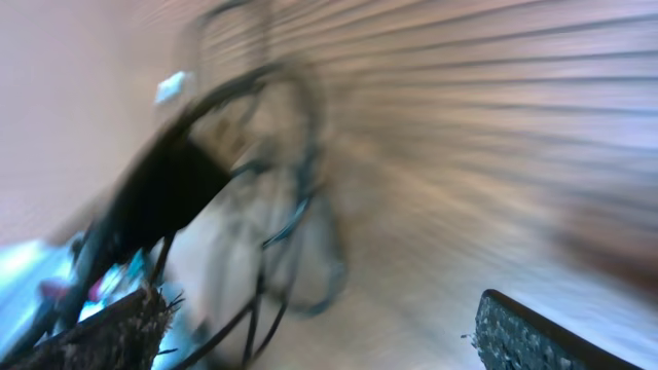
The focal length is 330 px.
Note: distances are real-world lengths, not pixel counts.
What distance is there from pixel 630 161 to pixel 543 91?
2.8 cm

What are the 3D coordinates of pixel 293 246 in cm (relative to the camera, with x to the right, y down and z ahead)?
(-2.3, 4.4, 23.2)

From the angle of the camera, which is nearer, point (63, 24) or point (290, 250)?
point (290, 250)

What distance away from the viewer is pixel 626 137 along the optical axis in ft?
0.274

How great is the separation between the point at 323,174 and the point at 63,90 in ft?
2.366

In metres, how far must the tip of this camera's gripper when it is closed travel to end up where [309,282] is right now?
0.131

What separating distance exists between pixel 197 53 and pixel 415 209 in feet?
0.892

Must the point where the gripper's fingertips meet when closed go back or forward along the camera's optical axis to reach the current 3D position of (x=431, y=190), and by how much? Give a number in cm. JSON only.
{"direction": "forward", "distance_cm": 3.8}

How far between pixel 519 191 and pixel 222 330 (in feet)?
1.331

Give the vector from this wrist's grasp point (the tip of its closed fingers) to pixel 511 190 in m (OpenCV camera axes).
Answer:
(0.061, -0.032, 0.013)

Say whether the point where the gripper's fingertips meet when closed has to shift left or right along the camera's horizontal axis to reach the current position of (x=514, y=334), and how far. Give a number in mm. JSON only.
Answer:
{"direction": "right", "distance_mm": 44}

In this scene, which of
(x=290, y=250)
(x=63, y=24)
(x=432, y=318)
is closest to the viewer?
(x=432, y=318)

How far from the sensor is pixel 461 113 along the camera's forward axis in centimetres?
11.7

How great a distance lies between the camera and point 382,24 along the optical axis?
0.452 ft

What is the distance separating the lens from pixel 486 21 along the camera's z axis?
105mm

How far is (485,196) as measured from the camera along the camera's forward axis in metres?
0.116

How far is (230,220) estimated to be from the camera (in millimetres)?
321

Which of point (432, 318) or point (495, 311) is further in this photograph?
point (432, 318)

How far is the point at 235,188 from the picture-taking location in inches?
11.72

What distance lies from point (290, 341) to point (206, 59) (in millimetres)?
254

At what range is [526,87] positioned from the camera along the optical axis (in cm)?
9.9

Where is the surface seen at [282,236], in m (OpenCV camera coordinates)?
(-0.032, 0.039, 0.242)

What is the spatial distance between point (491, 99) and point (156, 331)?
120 millimetres

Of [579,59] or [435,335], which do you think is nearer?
[579,59]

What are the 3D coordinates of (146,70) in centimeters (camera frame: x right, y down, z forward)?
(-27.6, -17.4, 50.8)

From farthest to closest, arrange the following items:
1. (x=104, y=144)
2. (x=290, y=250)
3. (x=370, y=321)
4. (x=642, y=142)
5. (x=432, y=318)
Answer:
(x=104, y=144)
(x=290, y=250)
(x=370, y=321)
(x=432, y=318)
(x=642, y=142)

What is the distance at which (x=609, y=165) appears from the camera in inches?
3.43
